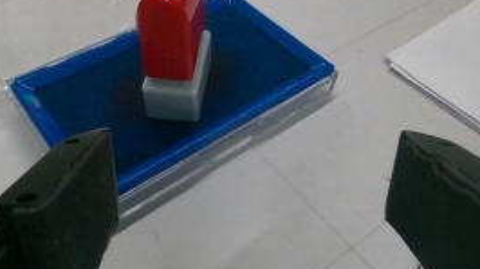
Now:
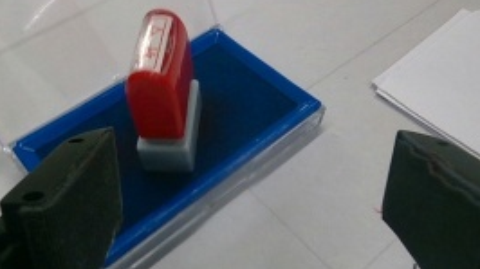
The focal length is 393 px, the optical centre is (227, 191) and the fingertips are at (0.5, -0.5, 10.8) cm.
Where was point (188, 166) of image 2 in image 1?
[193, 115]
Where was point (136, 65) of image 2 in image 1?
out of view
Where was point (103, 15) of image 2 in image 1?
out of view
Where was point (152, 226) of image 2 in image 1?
[150, 172]
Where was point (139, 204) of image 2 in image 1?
[140, 149]
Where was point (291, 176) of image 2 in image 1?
[299, 138]
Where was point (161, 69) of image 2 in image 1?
out of view
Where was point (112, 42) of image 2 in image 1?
out of view
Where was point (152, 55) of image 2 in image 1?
out of view
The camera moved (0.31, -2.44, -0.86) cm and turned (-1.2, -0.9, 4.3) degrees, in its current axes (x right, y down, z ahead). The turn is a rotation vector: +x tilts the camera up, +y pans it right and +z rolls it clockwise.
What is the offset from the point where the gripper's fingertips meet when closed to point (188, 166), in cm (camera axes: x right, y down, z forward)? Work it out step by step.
In image 1: (193, 115)
Lens distortion: small
With the camera's turn undone = (193, 115) rotated by (1.2, 0.9, -4.3) degrees = (193, 109)
Parallax in y = 109 - 166 = -57 px
Pixels from centre = 109 - 191 = -82 px
Depth = (focal length × move down - pixels from centre × move ahead) / parallax = (393 × (-2.44) - (-82) × (-0.86)) / (-57) = (-958.92 - 70.52) / (-57) = -1029.44 / (-57) = 18.1 cm
Right of the camera = (x - centre x) × depth / focal length = (188 - 227) × 18.1 / 393 = -1.8 cm
Down from the camera = (y - centre y) × depth / focal length = (166 - 191) × 18.1 / 393 = -1.2 cm
Offset = (right, down, depth) - fingertips = (-1.8, -1.2, 18.1) - (0.5, -0.5, 10.8) = (-2.3, -0.7, 7.3) cm
Between the fingers? no
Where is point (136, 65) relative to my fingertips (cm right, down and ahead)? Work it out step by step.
In image 1: out of view, so can't triangulate
Depth ≈ 13.9 cm
Right of the camera = (x - centre x) × depth / focal length = (136 - 227) × 13.9 / 393 = -3.2 cm
Down from the camera = (y - centre y) × depth / focal length = (65 - 191) × 13.9 / 393 = -4.5 cm
Offset = (right, down, depth) - fingertips = (-3.2, -4.5, 13.9) - (0.5, -0.5, 10.8) = (-3.7, -4.0, 3.1) cm
Between the fingers? no
